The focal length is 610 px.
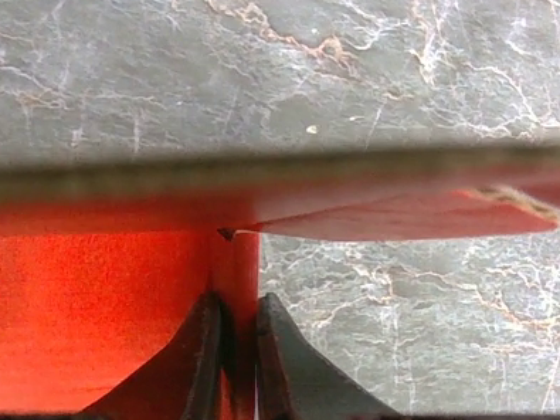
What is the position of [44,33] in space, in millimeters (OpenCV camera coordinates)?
(-58, -44, 151)

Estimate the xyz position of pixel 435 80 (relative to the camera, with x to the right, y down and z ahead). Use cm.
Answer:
(4.4, -3.7, 17.9)

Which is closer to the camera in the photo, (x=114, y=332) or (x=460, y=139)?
(x=114, y=332)

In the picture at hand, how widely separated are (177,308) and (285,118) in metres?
0.06

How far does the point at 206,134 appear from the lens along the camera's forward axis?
163mm

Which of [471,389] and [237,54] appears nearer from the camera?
[237,54]

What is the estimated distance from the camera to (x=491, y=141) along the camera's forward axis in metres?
0.18

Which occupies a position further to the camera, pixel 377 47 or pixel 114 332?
pixel 377 47

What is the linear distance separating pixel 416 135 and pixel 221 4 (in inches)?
2.57

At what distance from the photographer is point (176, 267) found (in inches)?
6.11

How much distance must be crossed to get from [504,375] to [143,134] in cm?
13.2

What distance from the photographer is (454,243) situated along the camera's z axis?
18.5 cm

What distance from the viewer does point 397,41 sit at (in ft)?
0.58

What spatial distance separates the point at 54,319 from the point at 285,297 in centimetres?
6.2

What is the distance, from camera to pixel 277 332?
114 millimetres

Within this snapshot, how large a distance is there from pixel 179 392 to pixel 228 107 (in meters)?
0.10

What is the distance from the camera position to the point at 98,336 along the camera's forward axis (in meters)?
0.15

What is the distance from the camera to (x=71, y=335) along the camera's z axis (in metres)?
0.15

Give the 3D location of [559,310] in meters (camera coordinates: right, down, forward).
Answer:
(0.088, 0.032, 0.196)

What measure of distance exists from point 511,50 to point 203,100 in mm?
93

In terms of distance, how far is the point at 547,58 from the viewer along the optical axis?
0.619 feet
